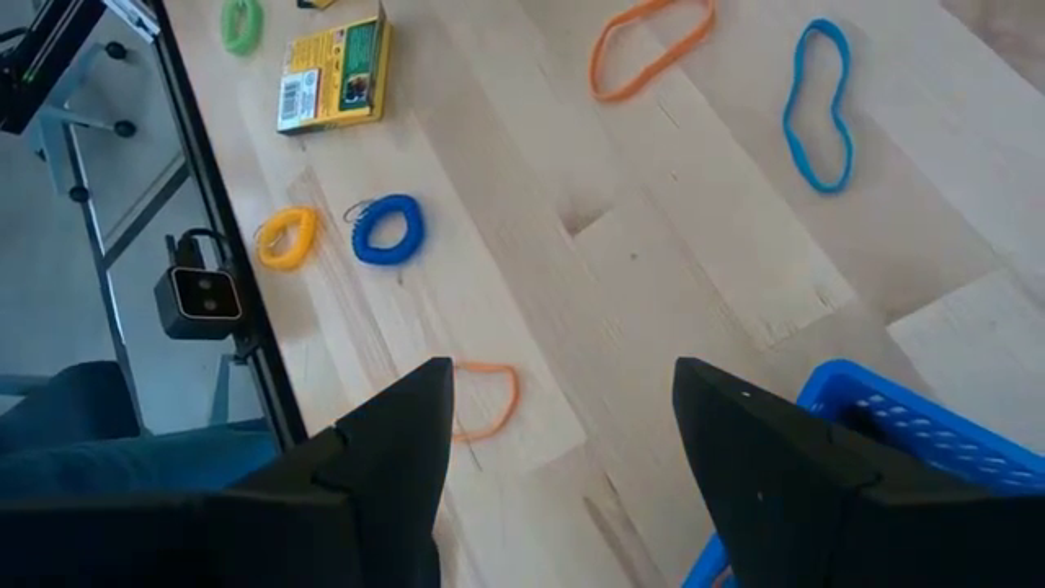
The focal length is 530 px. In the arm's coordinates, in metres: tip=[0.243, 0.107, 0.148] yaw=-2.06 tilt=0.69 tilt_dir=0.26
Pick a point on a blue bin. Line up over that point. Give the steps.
Blue bin: at (944, 440)
Going straight down, the gripper lands at: (713, 369)
Gap right in the picture ≈ 0.081 m
Gap up in the picture ≈ -0.023 m
Picture right, in the arm's axes = (cos(yaw), sin(yaw)) = (cos(-2.06), sin(-2.06)) = (-0.470, -0.883)
Picture up, in the arm's axes = (-sin(yaw), cos(yaw)) = (0.883, -0.470)
Move = gap right × picture right + gap up × picture up = 0.081 × (-0.470, -0.883) + (-0.023) × (0.883, -0.470) = (-0.058, -0.061) m
Target = tip + move = (0.243, 0.107) + (-0.058, -0.061) = (0.185, 0.046) m
Length of the move = √((-0.058)² + (-0.061)²) = 0.084 m
Already lined up (within 0.02 m)? 0.084 ≥ 0.02, so no
